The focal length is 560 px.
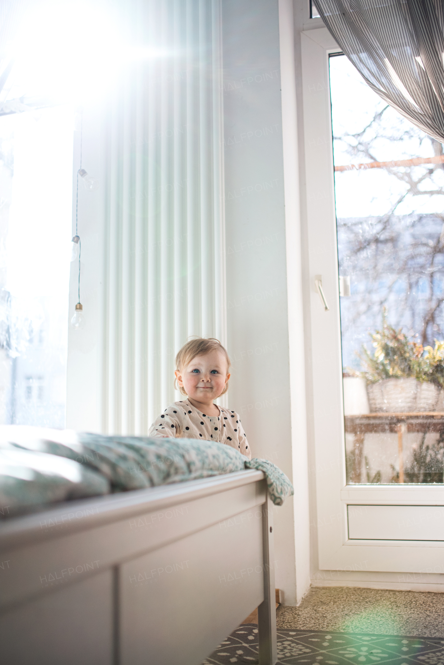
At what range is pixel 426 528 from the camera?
73.3 inches

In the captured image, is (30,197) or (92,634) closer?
(92,634)

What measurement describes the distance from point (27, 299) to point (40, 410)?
1.50 ft

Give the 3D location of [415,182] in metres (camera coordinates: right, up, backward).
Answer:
(0.71, 0.55, -2.04)

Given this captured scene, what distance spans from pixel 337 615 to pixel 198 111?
171 centimetres

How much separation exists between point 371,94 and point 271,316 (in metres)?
0.99

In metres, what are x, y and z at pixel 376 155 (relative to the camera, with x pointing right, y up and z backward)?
(0.58, 0.67, -2.11)

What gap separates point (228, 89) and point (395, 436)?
1.37 meters

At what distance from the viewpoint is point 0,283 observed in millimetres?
2260

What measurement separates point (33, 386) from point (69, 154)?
0.95 metres

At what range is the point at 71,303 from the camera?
6.75 feet

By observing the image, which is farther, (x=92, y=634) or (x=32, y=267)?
(x=32, y=267)

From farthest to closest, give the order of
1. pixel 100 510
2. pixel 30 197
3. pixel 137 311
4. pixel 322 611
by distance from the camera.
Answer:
1. pixel 30 197
2. pixel 137 311
3. pixel 322 611
4. pixel 100 510

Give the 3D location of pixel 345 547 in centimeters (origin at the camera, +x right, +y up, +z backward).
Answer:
(43, -75, -193)

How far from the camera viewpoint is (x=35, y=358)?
87.0 inches

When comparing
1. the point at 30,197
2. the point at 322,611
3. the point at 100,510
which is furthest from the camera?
the point at 30,197

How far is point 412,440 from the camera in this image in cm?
194

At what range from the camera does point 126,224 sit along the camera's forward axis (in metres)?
2.00

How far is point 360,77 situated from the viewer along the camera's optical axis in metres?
2.14

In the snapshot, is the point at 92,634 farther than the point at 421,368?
No

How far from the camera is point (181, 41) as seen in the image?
2040mm

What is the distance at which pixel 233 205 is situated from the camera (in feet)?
6.36

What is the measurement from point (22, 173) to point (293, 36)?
4.07 ft
